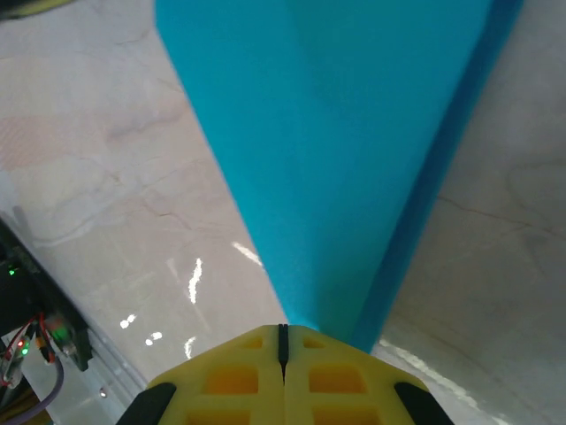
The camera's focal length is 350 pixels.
<question>Of the two, the teal wedge at [335, 159] and the spot at pixel [483, 127], which is closest to the camera?</question>
<answer>spot at pixel [483, 127]</answer>
<question>farther from camera: the spot at pixel [444, 289] or the spot at pixel [16, 133]?</question>
<answer>spot at pixel [16, 133]</answer>
<question>8 inches — is the spot at pixel [392, 320] closer than that to the camera? (yes/no)</question>
<answer>Yes.</answer>
<question>For the log: distance between the teal wedge at [335, 159] and the spot at pixel [210, 123] in inches? Digits only.</question>
<answer>1.7</answer>
